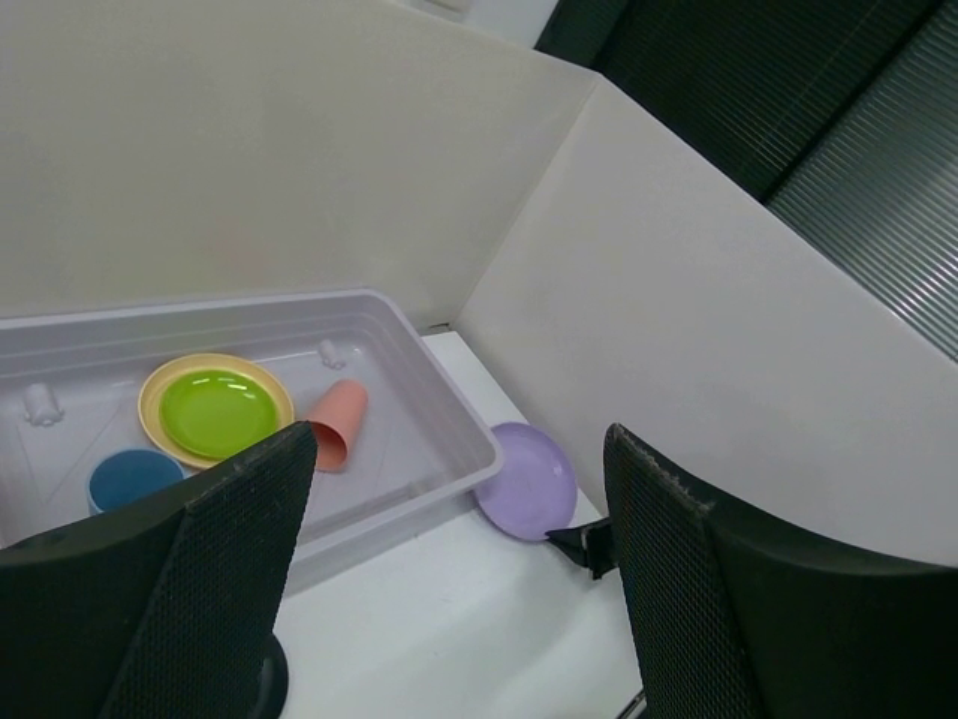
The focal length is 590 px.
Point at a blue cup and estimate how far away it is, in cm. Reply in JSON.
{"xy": [127, 475], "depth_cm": 60.2}
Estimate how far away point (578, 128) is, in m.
0.977
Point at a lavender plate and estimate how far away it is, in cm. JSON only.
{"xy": [527, 501], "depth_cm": 98.5}
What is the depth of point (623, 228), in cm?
95.1
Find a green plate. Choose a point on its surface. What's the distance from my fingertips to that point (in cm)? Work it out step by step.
Where the fingertips would meet: pixel (455, 430), depth ≈ 14.9 cm
Green plate: pixel (217, 412), depth ≈ 81.7 cm
Ahead = object depth - fingertip depth = 81.7 - 14.9 = 66.8 cm
Right of the fingertips ≈ -35.9 cm
Down from the fingertips ≈ 5.0 cm
Straight-line distance = √(ahead² + right² + down²) = √(66.8² + (-35.9)² + 5.0²) = 76.0 cm
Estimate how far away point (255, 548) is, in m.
0.109
